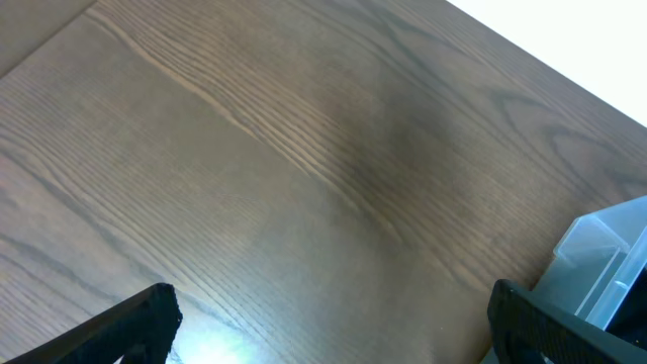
Input: What distance is there between the spot at (275, 46) and the spot at (551, 287) in cm?
Output: 45.8 cm
Input: Need depth of the spot at (176, 147) from the camera. Report lengths in cm.
Output: 40.0 cm
Input: In three-dimensional space, how far apart are the spot at (371, 166) and the spot at (289, 277) in cm?
Output: 16.8 cm
Input: Work out how far the spot at (289, 277) is from the camera's viewpoint. Report lengths in cm.
Output: 37.2 cm
Input: Which sits in front relative to the camera, the spot at (275, 46) or the spot at (551, 287)?
Output: the spot at (551, 287)
